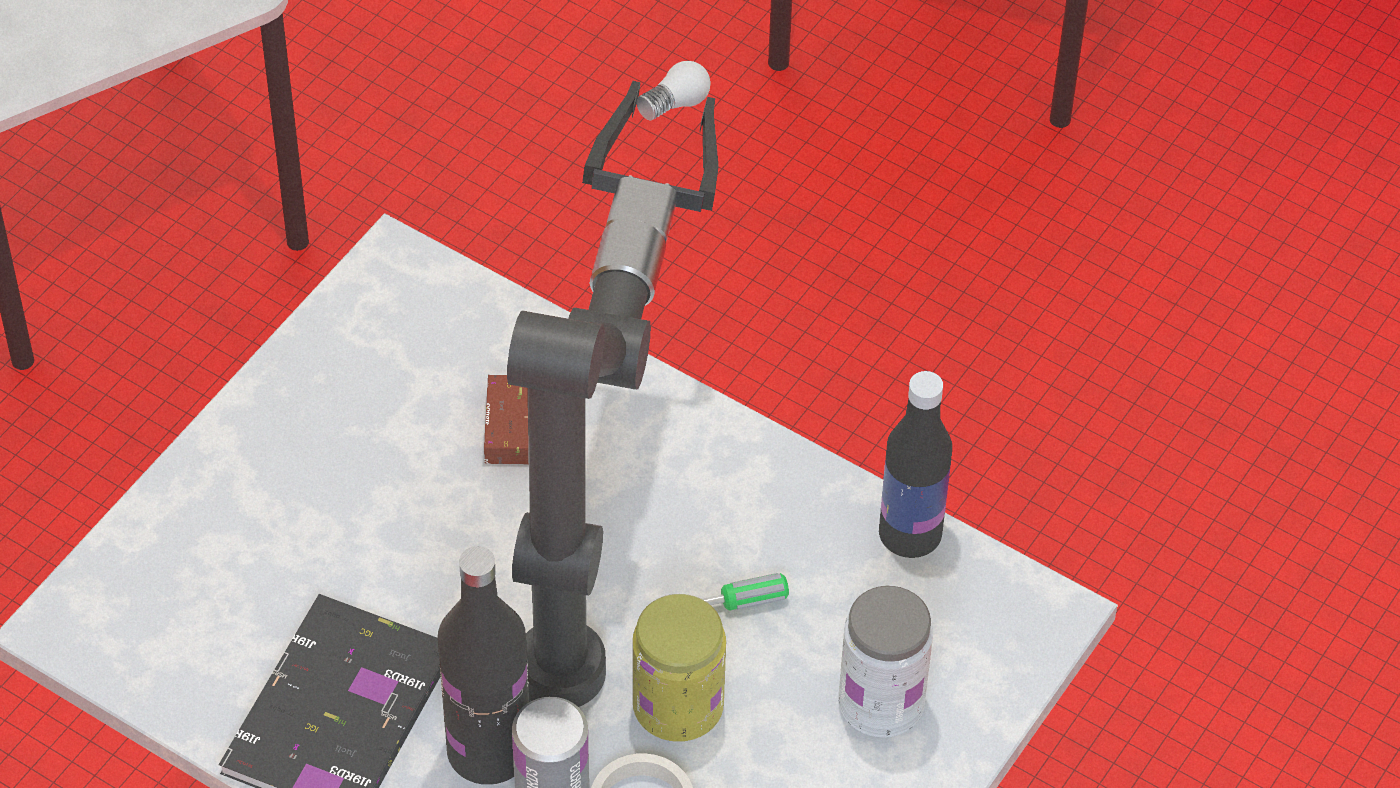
The point at (x=81, y=441) vs the jar at (x=678, y=667): is the first one nearer the camera? (Y/N)
Answer:
N.
Taking depth into account, what's the distance between the point at (x=914, y=652) and the jar at (x=678, y=667)?
Answer:
About 0.21 m.
Which is further off, the bulb at (x=676, y=90) or the point at (x=185, y=783)?
Answer:
The point at (x=185, y=783).
